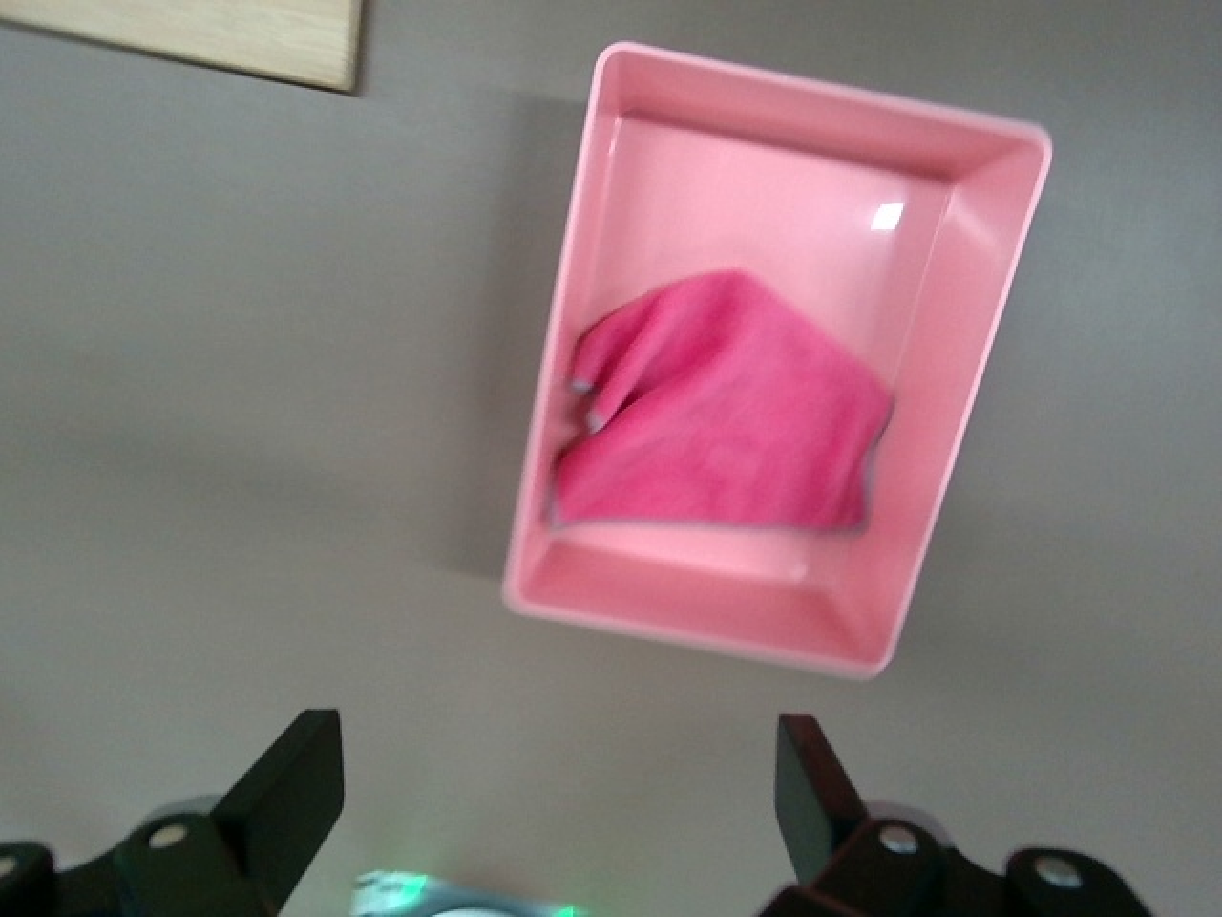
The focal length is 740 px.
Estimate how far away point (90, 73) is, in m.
0.471
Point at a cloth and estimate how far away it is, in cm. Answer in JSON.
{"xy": [732, 415], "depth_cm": 50.4}
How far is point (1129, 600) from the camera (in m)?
0.540
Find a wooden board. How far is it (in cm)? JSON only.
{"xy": [287, 39], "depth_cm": 45.5}
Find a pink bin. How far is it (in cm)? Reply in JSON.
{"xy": [881, 209], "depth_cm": 47.8}
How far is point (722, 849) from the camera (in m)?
0.607
